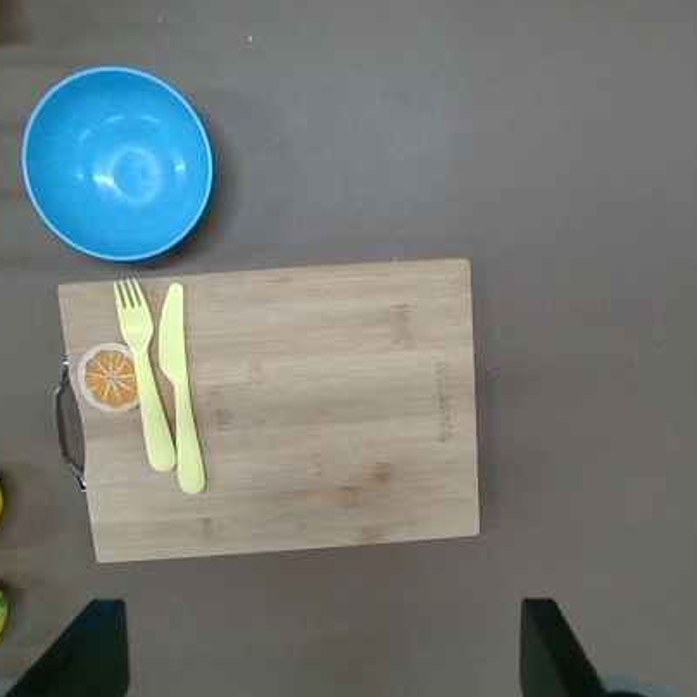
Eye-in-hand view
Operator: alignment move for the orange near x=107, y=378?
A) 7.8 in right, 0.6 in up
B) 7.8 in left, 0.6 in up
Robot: B
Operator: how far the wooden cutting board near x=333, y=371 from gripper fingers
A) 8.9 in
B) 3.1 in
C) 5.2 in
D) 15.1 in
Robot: D
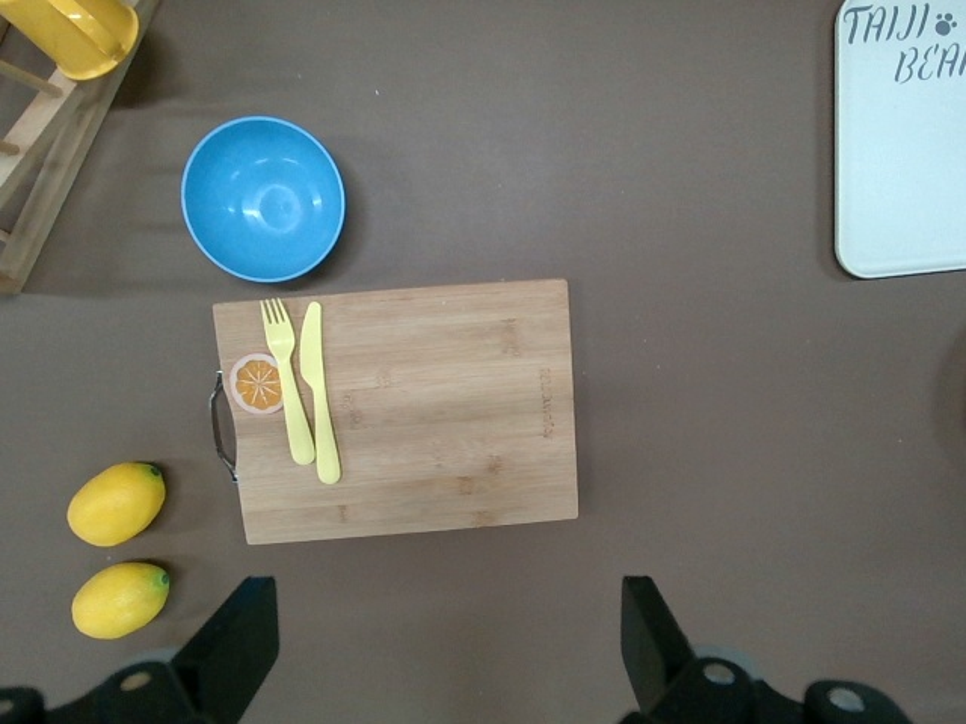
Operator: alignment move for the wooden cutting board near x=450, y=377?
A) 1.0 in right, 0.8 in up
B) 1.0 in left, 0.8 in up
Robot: B
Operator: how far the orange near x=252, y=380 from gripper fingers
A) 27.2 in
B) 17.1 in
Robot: B
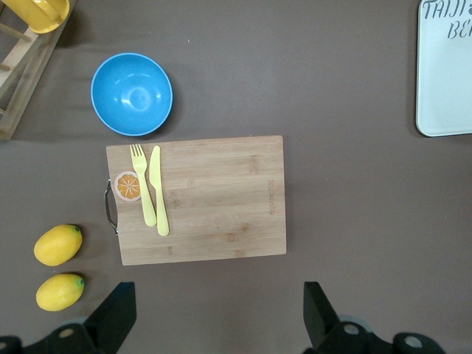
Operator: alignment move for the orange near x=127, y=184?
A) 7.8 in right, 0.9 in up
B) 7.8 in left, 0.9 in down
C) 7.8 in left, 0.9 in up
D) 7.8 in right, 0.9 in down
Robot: C
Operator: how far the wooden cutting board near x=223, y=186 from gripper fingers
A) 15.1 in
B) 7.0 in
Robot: A
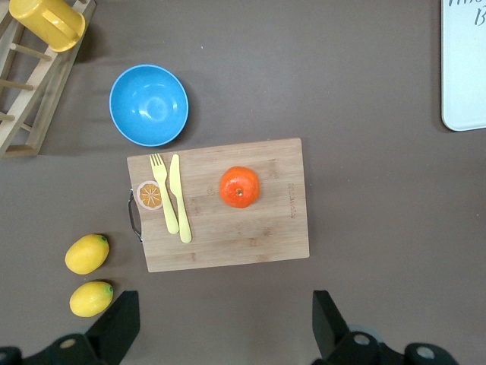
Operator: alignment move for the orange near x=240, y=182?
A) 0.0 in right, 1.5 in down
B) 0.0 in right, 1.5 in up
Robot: B
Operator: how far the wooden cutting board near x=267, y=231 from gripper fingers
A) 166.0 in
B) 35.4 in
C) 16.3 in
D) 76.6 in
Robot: C
